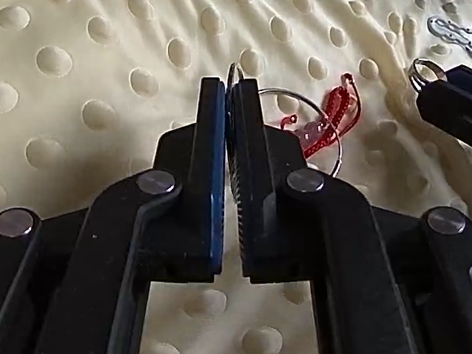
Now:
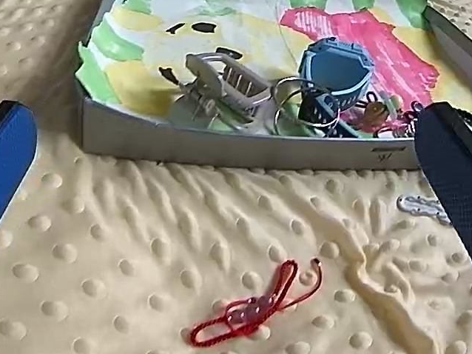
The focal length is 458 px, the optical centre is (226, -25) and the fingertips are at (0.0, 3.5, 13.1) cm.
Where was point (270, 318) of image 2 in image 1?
[317, 152]
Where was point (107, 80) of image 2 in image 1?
out of view
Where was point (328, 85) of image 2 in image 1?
out of view
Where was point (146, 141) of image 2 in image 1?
out of view
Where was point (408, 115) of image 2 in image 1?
out of view
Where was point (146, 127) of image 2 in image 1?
out of view
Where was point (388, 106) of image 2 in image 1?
out of view
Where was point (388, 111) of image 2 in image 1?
out of view
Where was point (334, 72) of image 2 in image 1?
out of view
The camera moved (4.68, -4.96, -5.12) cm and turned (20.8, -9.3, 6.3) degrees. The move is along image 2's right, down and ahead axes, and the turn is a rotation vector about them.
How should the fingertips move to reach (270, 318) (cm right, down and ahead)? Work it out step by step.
Same point in image 1: (317, 152)
Lens distortion: significant, but it mostly cancels in the depth
With the camera's turn undone = (317, 152) rotated by (-20.8, 9.3, -6.3) degrees = (470, 385)
Shift in x = 470 − 270 = 200 px
Pixels from centre = 470 − 226 = 244 px
Depth = (focal length × move right − pixels from centre × move ahead) ÷ shift = (458 × 4.68 − 244 × (-5.12)) ÷ 200 = (2143.44 − (-1249.28)) ÷ 200 = 3392.72 ÷ 200 = 17.0 cm
Right of the camera ≈ 2.1 cm
Down from the camera ≈ 16.1 cm
Offset = (right, down, depth) − fingertips = (2.1, 16.1, 17.0) − (0.0, 3.5, 13.1) = (2.1, 12.6, 3.9) cm
Is that point where the fingertips would close? no
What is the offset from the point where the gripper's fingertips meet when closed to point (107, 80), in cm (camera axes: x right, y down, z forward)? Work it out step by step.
Same point in image 1: out of view, so can't triangulate
Depth ≈ 29.2 cm
Right of the camera ≈ -7.9 cm
Down from the camera ≈ 7.0 cm
Offset = (right, down, depth) − fingertips = (-7.9, 7.0, 29.2) − (0.0, 3.5, 13.1) = (-7.9, 3.5, 16.1) cm
Is that point where the fingertips would close? no
